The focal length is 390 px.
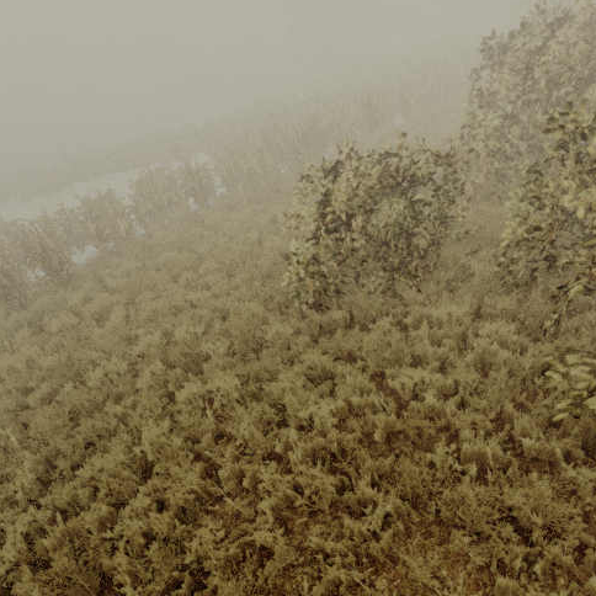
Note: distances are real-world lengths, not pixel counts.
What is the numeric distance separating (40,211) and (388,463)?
3147cm

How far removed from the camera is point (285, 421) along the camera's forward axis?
5256 millimetres

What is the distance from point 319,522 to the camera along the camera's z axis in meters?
4.17

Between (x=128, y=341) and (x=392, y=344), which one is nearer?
(x=392, y=344)

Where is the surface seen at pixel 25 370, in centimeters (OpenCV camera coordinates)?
(-553, 149, 797)

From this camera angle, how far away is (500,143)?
857 cm

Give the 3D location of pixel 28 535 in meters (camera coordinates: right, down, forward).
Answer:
(-3.58, 3.17, 5.05)

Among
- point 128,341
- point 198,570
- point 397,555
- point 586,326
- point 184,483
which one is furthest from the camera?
point 128,341

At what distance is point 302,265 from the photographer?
6709 millimetres

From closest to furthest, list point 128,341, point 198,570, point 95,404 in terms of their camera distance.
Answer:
point 198,570, point 95,404, point 128,341

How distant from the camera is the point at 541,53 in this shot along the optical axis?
7.98 metres

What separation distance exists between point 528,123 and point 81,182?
3389 centimetres

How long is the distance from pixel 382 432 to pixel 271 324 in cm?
288

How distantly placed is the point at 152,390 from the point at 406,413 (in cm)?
411

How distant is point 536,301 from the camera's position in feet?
18.5

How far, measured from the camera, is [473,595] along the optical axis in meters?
3.21

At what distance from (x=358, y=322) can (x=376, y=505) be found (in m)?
3.35

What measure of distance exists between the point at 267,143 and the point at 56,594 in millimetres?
16805

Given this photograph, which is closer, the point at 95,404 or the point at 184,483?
the point at 184,483

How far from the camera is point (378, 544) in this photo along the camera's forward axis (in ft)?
11.8

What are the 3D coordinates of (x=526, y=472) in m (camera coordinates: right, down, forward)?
(2.45, 1.88, 4.05)

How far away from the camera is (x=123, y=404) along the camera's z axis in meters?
6.39

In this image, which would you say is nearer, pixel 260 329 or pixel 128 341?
pixel 260 329
